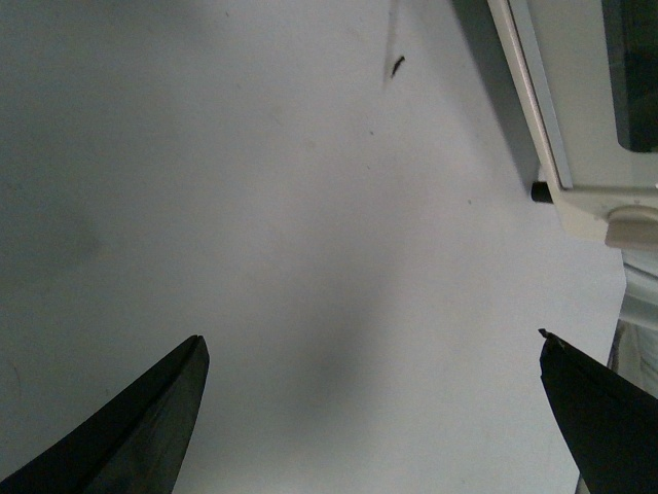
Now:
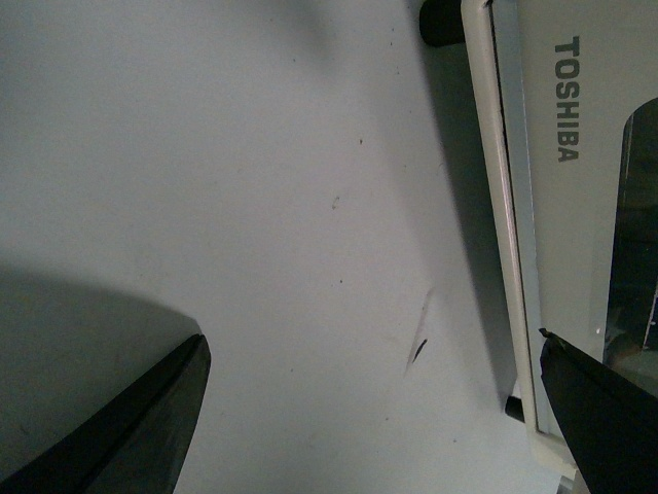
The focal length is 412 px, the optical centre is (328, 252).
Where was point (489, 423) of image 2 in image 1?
[513, 203]
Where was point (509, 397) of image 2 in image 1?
[534, 183]
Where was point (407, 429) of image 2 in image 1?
[402, 157]
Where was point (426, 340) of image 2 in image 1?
[403, 57]
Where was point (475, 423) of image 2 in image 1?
[494, 194]
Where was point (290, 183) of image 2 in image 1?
out of view
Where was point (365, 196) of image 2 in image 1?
out of view
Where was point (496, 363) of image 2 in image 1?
[508, 132]
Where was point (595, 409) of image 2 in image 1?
on the gripper
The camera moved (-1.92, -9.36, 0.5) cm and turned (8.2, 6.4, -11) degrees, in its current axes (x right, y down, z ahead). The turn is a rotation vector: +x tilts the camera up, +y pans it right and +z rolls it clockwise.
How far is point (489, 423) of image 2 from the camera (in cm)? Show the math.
Match in image 1: (513, 203)
Lens distortion: small
Without the rotation = (513, 203) rotated by (-8.2, -6.4, 11) degrees = (460, 293)
Disparity in y = 293 - 423 = -130 px
Pixels from centre = 293 - 252 = 41 px
Depth = (focal length * move down - pixels from centre * move ahead) / disparity = (412 * (-9.36) - 41 * 0.5) / (-130) = (-3856.32 - 20.5) / (-130) = -3876.82 / (-130) = 29.8 cm
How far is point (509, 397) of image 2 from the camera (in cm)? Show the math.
Match in image 1: (534, 183)
Lens distortion: small
Without the rotation = (534, 183) rotated by (-8.2, -6.4, 11) degrees = (482, 278)
Disparity in y = 278 - 397 = -119 px
Pixels from centre = 278 - 252 = 26 px
Depth = (focal length * move down - pixels from centre * move ahead) / disparity = (412 * (-9.36) - 26 * 0.5) / (-119) = (-3856.32 - 13) / (-119) = -3869.32 / (-119) = 32.5 cm
